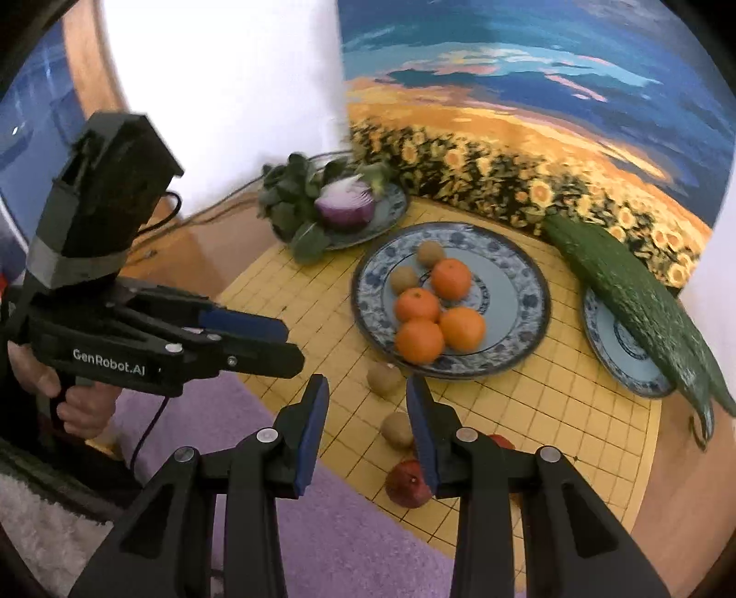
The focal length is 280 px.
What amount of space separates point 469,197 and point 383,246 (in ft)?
0.46

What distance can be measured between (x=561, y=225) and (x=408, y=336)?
188mm

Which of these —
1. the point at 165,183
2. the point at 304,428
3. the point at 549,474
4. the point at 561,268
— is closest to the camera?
the point at 549,474

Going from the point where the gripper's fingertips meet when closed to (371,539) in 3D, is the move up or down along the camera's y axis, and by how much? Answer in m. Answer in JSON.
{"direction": "down", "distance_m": 0.106}

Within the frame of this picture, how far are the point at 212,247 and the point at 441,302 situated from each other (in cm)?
33.5

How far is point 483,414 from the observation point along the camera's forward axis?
180 millimetres

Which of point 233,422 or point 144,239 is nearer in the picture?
point 233,422

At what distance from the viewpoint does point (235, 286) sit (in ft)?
0.98

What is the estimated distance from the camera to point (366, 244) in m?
0.31

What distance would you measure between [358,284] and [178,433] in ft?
0.70

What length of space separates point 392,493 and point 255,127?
1.692ft

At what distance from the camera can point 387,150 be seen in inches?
13.54

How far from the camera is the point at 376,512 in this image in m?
0.14

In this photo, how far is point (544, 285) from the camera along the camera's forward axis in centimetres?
21.6

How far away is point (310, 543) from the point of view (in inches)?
5.19

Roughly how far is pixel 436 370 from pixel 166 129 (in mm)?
552

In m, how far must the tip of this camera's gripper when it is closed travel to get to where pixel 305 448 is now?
0.06

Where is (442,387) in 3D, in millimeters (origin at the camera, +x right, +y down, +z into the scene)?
(54, 58, 198)

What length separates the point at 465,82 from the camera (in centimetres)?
21.7

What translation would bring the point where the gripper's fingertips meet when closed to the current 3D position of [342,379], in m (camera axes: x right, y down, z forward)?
(-0.022, 0.018, 0.085)

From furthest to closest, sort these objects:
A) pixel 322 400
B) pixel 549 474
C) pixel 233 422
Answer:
pixel 233 422, pixel 322 400, pixel 549 474

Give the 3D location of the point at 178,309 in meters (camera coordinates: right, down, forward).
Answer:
(-0.119, 0.001, 0.148)

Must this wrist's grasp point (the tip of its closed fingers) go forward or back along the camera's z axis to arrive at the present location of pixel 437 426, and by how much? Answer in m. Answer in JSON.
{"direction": "back", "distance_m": 0.045}

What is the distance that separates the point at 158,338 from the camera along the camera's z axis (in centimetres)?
8.9

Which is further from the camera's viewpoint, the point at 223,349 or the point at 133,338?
the point at 223,349

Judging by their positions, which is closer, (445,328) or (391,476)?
(391,476)

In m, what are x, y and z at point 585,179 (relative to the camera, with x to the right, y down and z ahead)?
(0.222, -0.132, 0.204)
